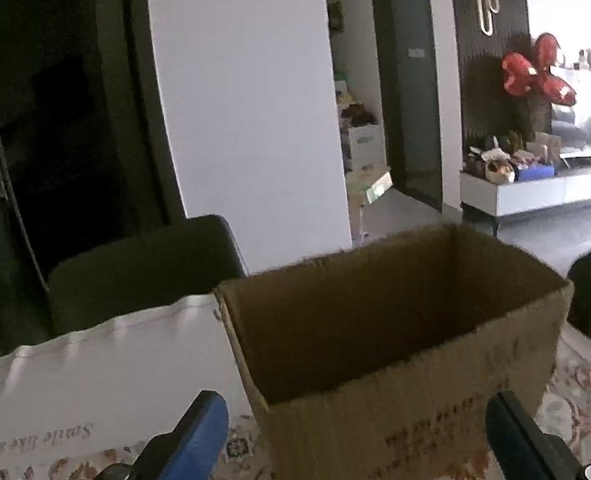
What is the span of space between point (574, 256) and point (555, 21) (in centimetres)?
184.7

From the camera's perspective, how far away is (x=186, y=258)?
26.11 inches

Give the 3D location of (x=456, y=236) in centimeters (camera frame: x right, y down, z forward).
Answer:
(15.4, -0.6, 35.4)

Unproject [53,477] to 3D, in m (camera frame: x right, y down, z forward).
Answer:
(-0.284, 0.243, 0.312)

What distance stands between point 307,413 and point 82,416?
37.8 centimetres

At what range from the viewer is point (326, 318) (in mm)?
341

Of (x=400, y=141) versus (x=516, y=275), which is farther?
(x=400, y=141)

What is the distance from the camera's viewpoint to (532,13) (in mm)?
2112

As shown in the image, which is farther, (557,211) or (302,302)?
(557,211)

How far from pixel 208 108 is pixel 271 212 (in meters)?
0.444

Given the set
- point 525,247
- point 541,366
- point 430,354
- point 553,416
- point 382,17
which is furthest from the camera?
point 382,17

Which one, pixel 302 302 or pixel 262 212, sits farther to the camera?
pixel 262 212

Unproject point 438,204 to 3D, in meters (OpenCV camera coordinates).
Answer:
(1.107, -0.295, 2.908)

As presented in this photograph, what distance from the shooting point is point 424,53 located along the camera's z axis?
2.640m

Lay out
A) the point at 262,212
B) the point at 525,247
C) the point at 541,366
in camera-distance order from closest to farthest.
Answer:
the point at 541,366 → the point at 262,212 → the point at 525,247

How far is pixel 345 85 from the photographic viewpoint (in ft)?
12.973

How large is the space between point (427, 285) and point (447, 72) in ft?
8.066

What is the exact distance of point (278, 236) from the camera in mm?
1476

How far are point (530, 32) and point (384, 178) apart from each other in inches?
66.06

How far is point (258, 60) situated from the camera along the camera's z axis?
1.243m

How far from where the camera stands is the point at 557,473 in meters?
0.058

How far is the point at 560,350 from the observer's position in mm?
357

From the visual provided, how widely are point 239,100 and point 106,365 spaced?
3.327 feet
